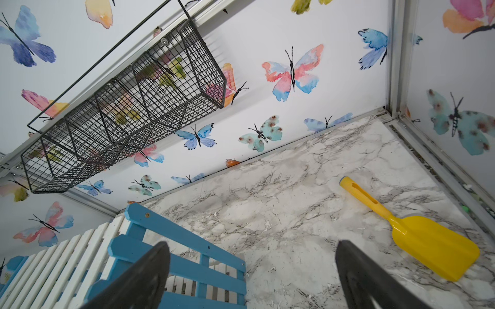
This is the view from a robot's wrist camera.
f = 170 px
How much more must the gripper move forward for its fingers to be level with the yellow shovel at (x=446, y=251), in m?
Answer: 0.110 m.
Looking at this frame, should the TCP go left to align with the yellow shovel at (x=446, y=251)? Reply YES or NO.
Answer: NO.
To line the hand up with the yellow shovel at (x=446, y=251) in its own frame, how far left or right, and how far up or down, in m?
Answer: 0.295 m to the right and 0.151 m down.
